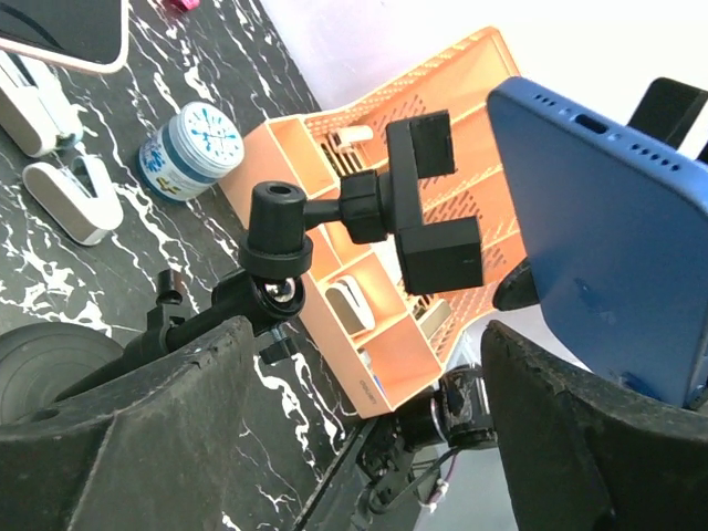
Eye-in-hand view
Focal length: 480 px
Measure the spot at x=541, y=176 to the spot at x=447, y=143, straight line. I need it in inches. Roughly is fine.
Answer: I get 2 inches.
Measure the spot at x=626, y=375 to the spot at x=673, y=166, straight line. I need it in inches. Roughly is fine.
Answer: I get 4 inches.
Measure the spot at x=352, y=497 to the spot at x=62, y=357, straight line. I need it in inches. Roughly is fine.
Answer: I get 12 inches.
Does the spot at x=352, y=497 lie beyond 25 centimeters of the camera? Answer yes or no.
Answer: yes
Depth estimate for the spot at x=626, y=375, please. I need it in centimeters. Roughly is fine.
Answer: Close to 17 centimeters.
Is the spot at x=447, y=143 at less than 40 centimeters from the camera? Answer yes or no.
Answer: yes
